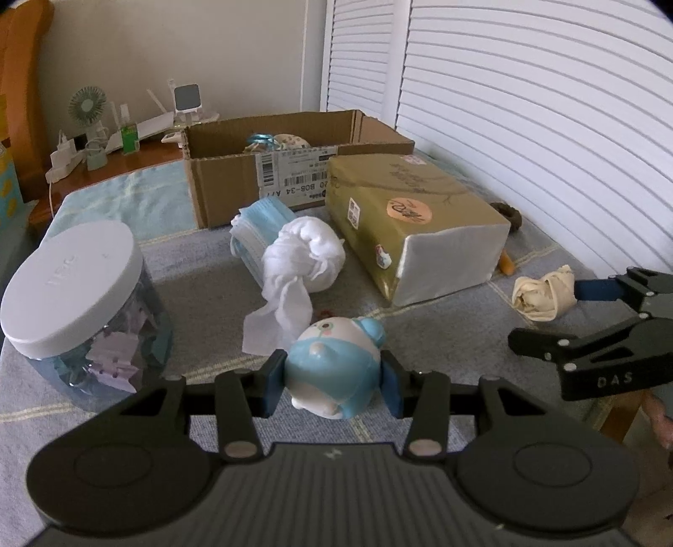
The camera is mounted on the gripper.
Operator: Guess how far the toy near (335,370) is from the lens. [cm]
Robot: 12.1
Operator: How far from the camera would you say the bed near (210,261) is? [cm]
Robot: 23.6
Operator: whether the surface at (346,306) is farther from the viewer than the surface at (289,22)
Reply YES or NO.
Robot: NO
